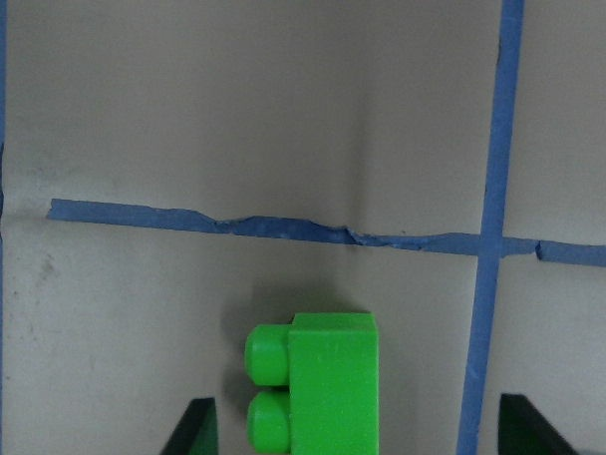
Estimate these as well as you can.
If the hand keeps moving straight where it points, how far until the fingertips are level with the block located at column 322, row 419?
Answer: 1.2 in
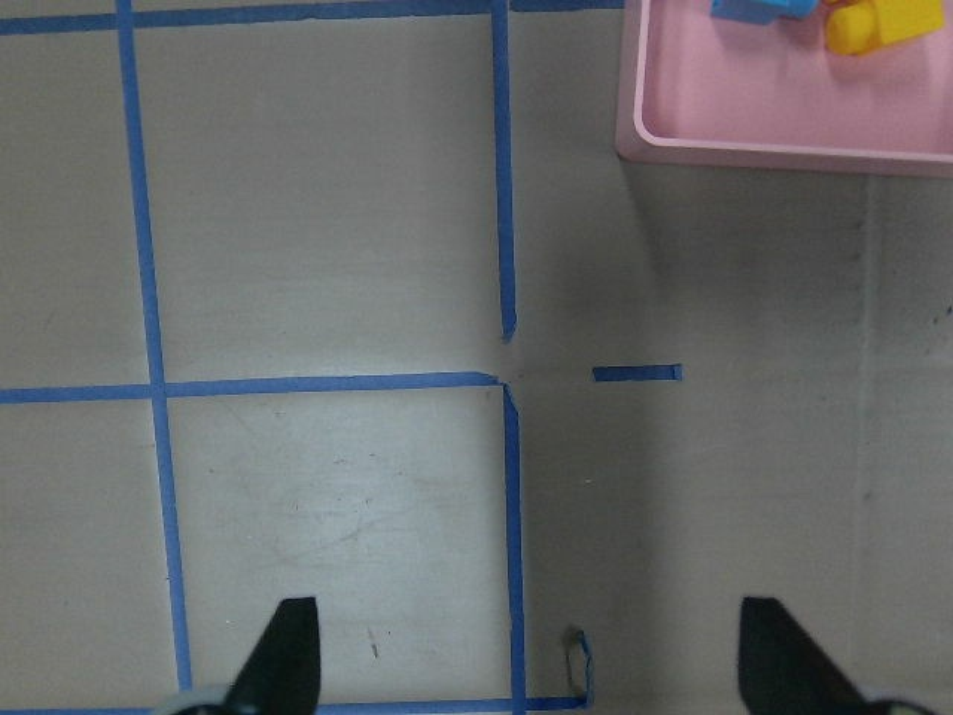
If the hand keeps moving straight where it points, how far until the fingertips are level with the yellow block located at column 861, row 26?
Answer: 10.9 in
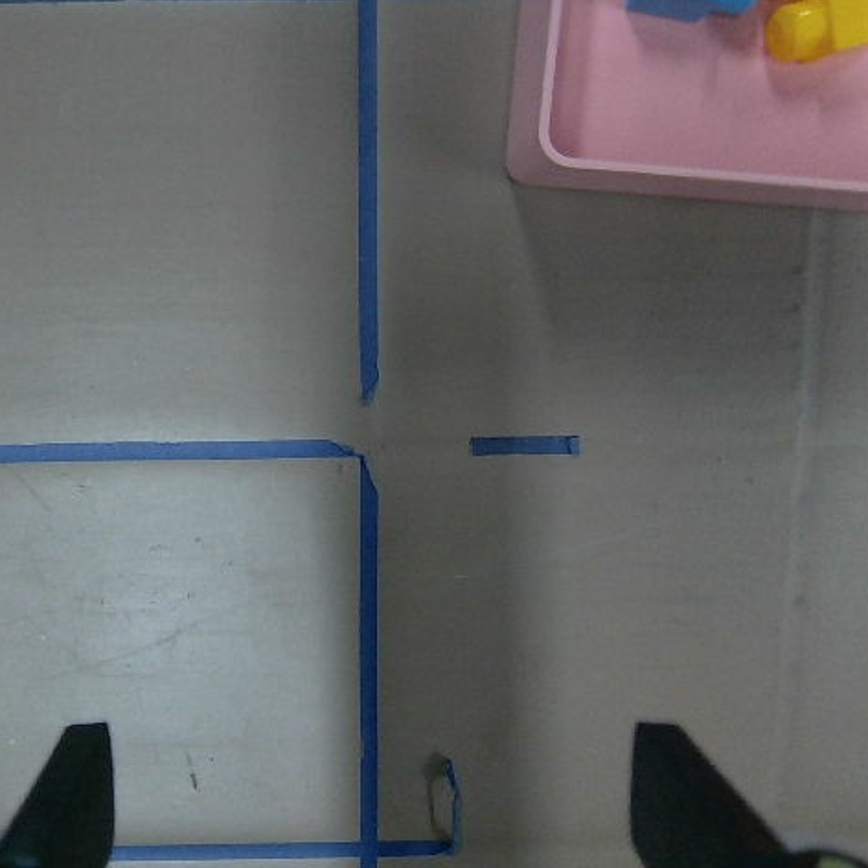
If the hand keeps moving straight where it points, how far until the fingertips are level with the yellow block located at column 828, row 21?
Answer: 11.0 in
